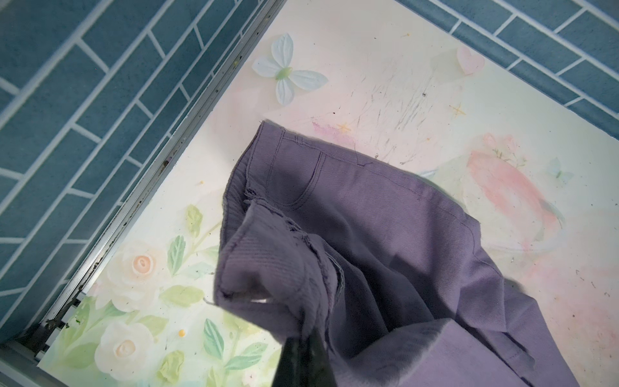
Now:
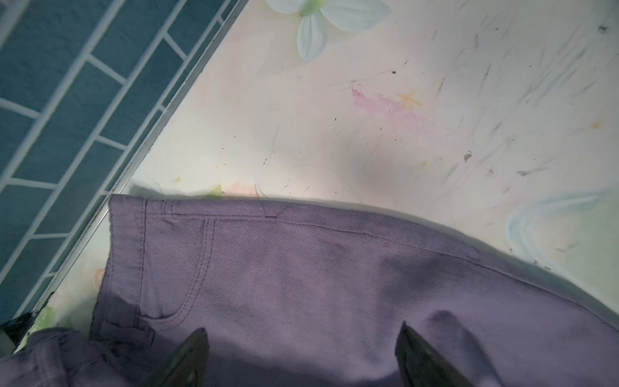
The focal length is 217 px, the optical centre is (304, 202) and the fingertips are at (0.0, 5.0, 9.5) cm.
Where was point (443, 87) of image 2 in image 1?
[360, 121]
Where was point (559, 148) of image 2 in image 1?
[415, 150]
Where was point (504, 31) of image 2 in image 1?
[384, 94]
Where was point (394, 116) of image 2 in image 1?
[337, 136]
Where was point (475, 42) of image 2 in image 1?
[371, 98]
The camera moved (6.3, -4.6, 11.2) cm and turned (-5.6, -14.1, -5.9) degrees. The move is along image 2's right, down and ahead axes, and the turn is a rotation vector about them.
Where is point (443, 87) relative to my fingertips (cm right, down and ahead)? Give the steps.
Match in image 1: (360, 121)
Lens distortion: small
With the camera's turn undone = (360, 121) rotated by (5.6, 14.1, 5.9) degrees = (437, 95)
Shift in y = 95 - 87 = 8 px, too small to triangulate
Estimated depth ≈ 18.5 cm
Right of the camera ≈ 11.9 cm
Down from the camera ≈ -9.2 cm
From the fingertips = (right, down, depth) - fingertips = (11.9, -9.2, 18.5) - (0.0, 5.0, 9.5) = (11.9, -14.2, 9.0) cm
Between the fingers? no
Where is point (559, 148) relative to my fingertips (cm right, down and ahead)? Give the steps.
Match in image 1: (415, 150)
Lens distortion: small
With the camera's turn undone = (415, 150) rotated by (5.6, 14.1, 5.9) degrees = (506, 132)
Shift in x = 506 - 559 = -53 px
Pixels from centre = 506 - 304 = 202 px
Depth = (focal length * move right - pixels from centre * move ahead) / shift = (217 * 6.3 - 202 * 11.2) / (-53) = (1367.1 - 2262.4) / (-53) = -895.3 / (-53) = 16.9 cm
Right of the camera ≈ 19.9 cm
Down from the camera ≈ -4.0 cm
From the fingertips = (right, down, depth) - fingertips = (19.9, -4.0, 16.9) - (0.0, 5.0, 9.5) = (19.9, -9.0, 7.4) cm
Between the fingers? no
